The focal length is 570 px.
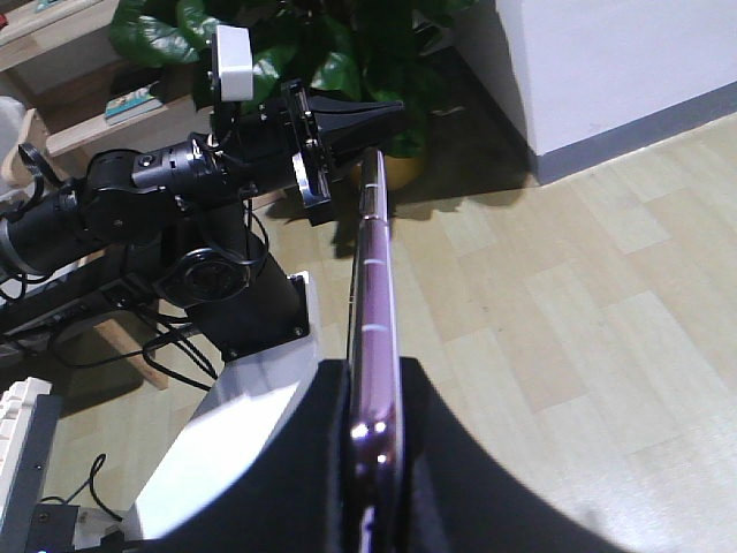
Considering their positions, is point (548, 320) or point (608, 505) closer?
point (608, 505)

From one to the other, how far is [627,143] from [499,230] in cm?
44.1

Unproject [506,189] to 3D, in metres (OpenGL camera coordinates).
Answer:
(0.410, 0.211, -1.708)

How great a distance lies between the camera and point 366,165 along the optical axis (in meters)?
0.244

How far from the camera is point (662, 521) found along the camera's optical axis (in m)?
1.053

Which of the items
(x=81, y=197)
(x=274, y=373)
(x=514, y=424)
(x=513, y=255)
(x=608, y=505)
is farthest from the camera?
(x=513, y=255)

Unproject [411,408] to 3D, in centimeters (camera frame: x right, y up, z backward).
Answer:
(0.7, -2.4, -9.4)

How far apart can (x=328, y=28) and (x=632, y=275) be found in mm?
929

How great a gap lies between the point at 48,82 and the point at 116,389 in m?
0.987

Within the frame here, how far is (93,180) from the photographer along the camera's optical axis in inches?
16.30

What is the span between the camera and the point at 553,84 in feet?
4.728

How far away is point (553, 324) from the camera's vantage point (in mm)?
1376

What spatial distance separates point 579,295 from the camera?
1405 mm

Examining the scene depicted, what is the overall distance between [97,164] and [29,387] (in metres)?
0.241

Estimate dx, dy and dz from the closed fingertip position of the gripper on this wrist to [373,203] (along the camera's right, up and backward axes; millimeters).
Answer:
(1, 47, -49)

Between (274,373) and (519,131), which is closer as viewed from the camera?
(274,373)

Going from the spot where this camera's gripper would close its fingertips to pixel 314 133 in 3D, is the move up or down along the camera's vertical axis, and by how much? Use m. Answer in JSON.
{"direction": "up", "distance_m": 0.119}

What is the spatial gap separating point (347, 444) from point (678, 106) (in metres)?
1.777

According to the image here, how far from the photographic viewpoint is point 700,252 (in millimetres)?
1386

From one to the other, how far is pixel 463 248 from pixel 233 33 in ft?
4.196

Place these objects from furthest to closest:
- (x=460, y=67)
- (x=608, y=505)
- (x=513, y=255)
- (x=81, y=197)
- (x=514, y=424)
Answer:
(x=460, y=67), (x=513, y=255), (x=514, y=424), (x=608, y=505), (x=81, y=197)

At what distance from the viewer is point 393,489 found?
92 mm

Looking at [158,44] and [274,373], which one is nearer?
[274,373]

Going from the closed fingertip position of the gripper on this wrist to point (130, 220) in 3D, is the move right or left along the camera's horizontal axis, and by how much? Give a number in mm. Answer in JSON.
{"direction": "left", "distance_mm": 176}

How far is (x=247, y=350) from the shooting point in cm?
54.8

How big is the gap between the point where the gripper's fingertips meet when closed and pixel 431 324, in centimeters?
137.4

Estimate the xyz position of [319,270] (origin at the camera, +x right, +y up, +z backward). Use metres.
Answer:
(-0.152, -0.032, -1.736)
